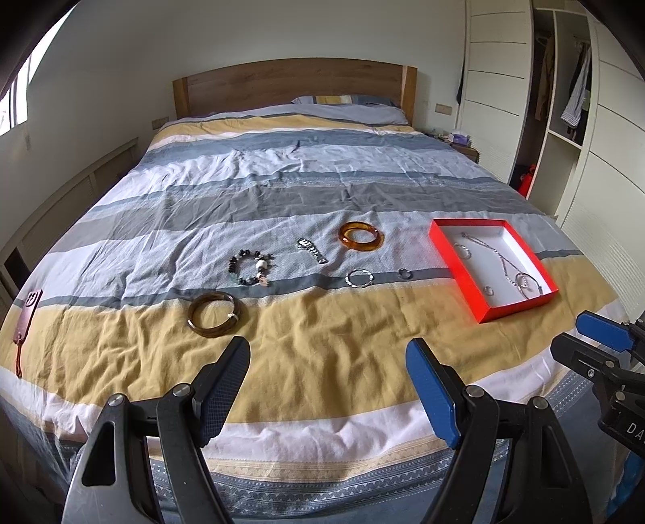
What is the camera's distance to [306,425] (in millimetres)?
212

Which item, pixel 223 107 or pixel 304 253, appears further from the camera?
pixel 223 107

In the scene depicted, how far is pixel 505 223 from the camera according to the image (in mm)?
437

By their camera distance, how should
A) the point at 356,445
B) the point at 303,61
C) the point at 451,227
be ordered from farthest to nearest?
the point at 303,61, the point at 451,227, the point at 356,445

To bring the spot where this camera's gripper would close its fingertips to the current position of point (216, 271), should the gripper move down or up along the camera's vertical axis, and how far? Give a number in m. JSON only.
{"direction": "up", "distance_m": 0.039}

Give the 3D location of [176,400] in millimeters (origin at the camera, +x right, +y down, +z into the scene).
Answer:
(-50, 42, 64)

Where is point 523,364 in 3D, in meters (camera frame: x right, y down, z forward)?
(0.265, 0.122, 0.243)

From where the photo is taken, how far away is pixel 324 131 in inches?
44.08

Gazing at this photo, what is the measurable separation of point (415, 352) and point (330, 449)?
0.157 m

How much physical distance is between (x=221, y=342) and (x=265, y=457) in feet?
0.490

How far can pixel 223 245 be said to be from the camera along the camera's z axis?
41.0cm

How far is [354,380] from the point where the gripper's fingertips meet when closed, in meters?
0.147

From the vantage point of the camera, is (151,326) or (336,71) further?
(336,71)

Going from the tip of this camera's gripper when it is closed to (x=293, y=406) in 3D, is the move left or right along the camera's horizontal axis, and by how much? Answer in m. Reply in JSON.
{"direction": "left", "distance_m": 0.034}

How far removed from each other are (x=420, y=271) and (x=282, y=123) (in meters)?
1.254

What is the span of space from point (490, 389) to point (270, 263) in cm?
35.9

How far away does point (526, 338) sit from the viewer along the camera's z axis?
0.278 m

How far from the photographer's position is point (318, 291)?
0.339 m

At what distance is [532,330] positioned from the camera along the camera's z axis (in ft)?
0.948

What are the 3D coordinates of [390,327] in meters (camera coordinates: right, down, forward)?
(0.079, 0.067, 0.303)

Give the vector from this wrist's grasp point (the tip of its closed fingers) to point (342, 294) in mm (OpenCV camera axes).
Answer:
(20, -8, 210)

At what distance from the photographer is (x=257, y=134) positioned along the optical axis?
1.102m

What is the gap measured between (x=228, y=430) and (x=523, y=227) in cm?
74.5

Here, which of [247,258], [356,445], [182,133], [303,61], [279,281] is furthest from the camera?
[303,61]

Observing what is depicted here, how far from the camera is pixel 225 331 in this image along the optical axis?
0.286 meters

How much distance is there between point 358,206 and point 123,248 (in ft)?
1.752

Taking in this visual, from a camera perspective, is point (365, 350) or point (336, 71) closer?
point (365, 350)
